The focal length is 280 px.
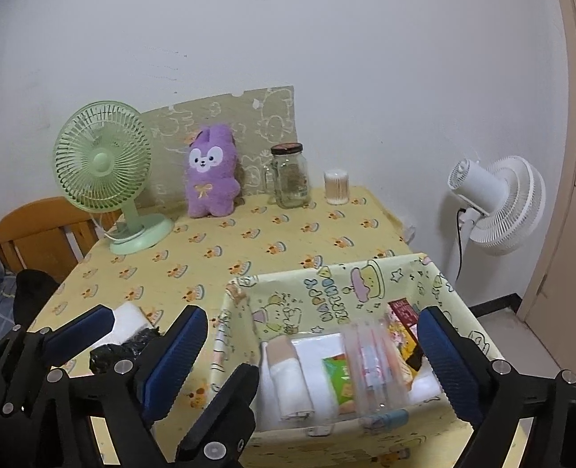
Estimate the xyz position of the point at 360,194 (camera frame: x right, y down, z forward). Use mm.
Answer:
(179, -99, 661)

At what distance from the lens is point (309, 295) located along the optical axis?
25.3 centimetres

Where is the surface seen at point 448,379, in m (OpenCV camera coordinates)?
(0.054, 0.051, 0.074)

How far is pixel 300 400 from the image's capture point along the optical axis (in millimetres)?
205

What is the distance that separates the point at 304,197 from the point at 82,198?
48.3 cm

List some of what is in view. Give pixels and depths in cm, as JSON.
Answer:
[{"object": "basket", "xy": [349, 296], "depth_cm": 25.7}]

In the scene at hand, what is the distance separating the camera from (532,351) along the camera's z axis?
79.9cm

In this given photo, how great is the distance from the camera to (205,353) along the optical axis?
29.2 cm

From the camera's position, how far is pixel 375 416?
0.391ft

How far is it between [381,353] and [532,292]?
1.267 m

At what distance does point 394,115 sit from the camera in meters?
0.641

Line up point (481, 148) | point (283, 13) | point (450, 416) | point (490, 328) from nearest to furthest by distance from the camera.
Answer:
1. point (450, 416)
2. point (283, 13)
3. point (481, 148)
4. point (490, 328)

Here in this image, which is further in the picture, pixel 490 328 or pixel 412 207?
pixel 490 328

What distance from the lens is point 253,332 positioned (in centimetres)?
25.9

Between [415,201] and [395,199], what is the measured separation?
0.225ft

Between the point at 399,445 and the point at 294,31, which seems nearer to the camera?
the point at 399,445

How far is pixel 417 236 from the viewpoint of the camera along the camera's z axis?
813 mm

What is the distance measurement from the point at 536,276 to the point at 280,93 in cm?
129.0
